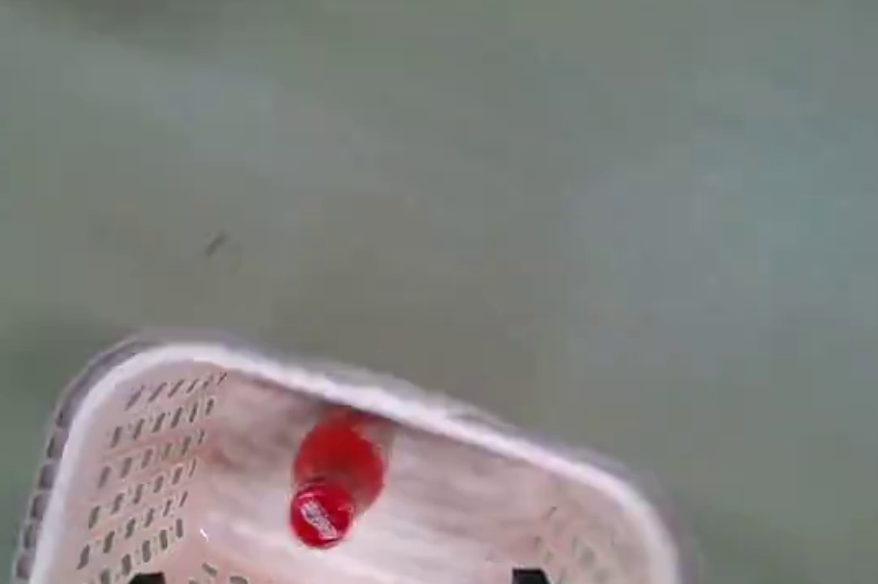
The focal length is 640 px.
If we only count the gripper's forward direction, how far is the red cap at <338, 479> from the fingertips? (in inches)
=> 7.9
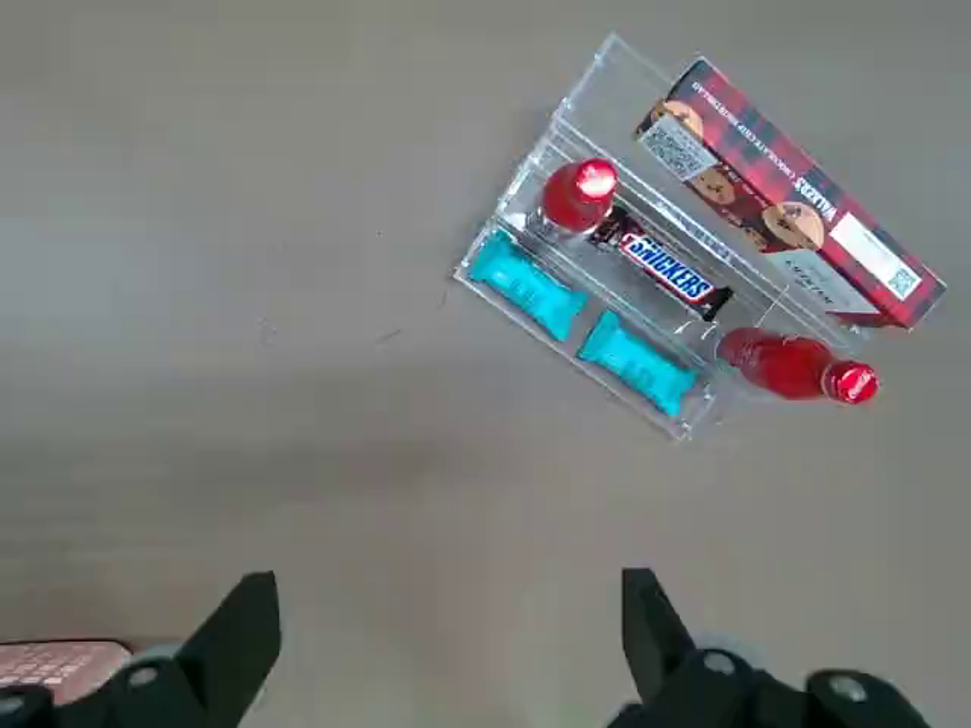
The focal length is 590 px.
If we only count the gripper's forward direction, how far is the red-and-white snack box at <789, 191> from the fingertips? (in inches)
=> 10.1
